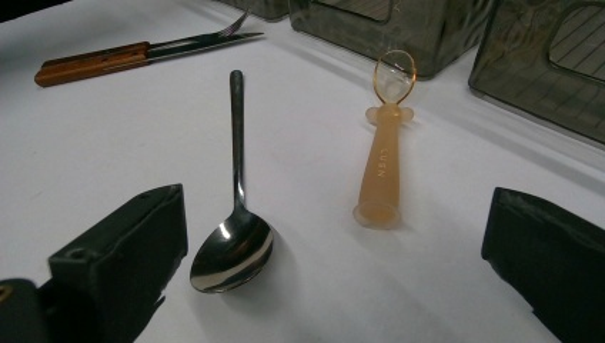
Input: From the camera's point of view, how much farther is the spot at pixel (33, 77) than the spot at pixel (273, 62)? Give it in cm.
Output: Around 4.1cm.
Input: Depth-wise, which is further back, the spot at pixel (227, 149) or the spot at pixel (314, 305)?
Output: The spot at pixel (227, 149).
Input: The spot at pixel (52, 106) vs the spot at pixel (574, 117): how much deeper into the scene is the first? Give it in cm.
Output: Around 9.3cm.
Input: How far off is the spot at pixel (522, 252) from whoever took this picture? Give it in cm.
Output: Around 7.1cm.
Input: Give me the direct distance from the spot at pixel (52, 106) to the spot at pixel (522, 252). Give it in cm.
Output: Around 32.5cm.
